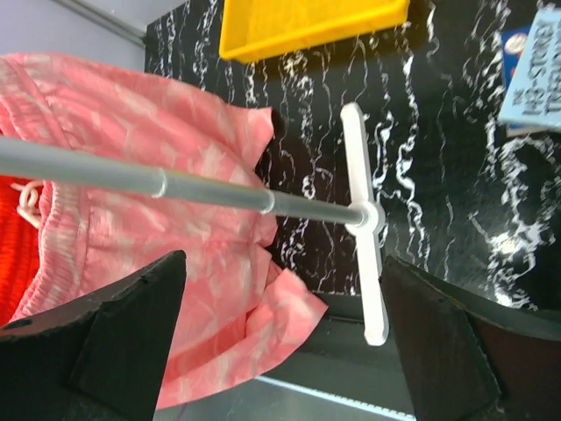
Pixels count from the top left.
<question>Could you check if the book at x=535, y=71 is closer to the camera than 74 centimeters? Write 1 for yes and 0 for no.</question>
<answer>1</answer>
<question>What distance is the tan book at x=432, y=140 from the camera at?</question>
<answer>not in this picture</answer>
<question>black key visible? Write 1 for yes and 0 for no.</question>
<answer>0</answer>
